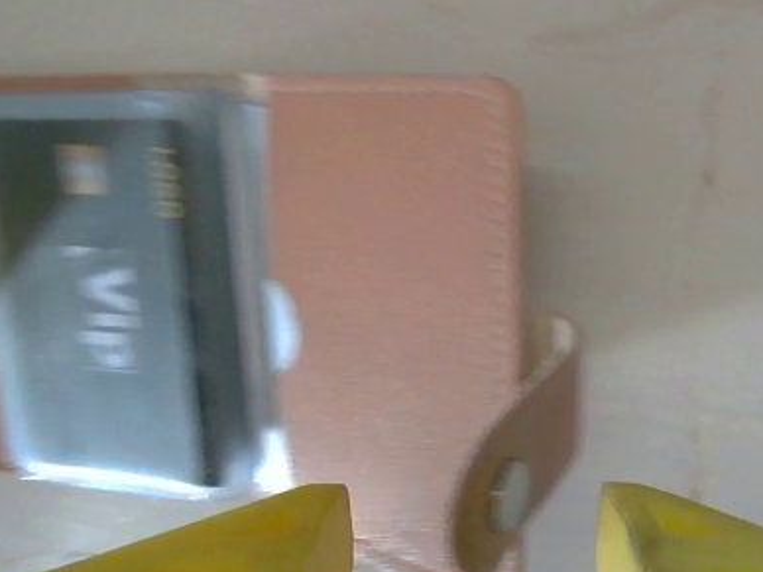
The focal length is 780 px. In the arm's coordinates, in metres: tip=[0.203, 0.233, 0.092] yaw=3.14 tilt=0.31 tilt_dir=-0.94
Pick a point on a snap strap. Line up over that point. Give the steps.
Snap strap: at (529, 455)
Spot straight below the gripper: (541, 325)
Gap right in the picture ≈ 0.000 m
Gap up in the picture ≈ -0.018 m
Picture right, in the arm's axes = (cos(yaw), sin(yaw)) = (cos(3.14), sin(3.14)) = (-1.000, 0.002)
Picture up, in the arm's axes = (-sin(yaw), cos(yaw)) = (-0.002, -1.000)
Move = gap right × picture right + gap up × picture up = 0.000 × (-1.000, 0.002) + (-0.018) × (-0.002, -1.000) = (0.000, 0.018) m
Target = tip + move = (0.203, 0.233) + (0.000, 0.018) = (0.203, 0.251) m
Length of the move = √(0.000² + 0.018²) = 0.018 m
Already lined up (within 0.02 m)? 0.018 < 0.02, so yes
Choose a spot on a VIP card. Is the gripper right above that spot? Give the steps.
VIP card: at (105, 299)
Spot straight below the gripper: (541, 325)
Gap right in the picture ≈ -0.099 m
Gap up in the picture ≈ 0.004 m
Picture right, in the arm's axes = (cos(yaw), sin(yaw)) = (cos(3.14), sin(3.14)) = (-1.000, 0.002)
Picture up, in the arm's axes = (-sin(yaw), cos(yaw)) = (-0.002, -1.000)
Move = gap right × picture right + gap up × picture up = -0.099 × (-1.000, 0.002) + 0.004 × (-0.002, -1.000) = (0.099, -0.004) m
Target = tip + move = (0.203, 0.233) + (0.099, -0.004) = (0.302, 0.229) m
Length of the move = √(0.099² + (-0.004)²) = 0.099 m
Lined up (within 0.02 m)? 0.099 ≥ 0.02, so no
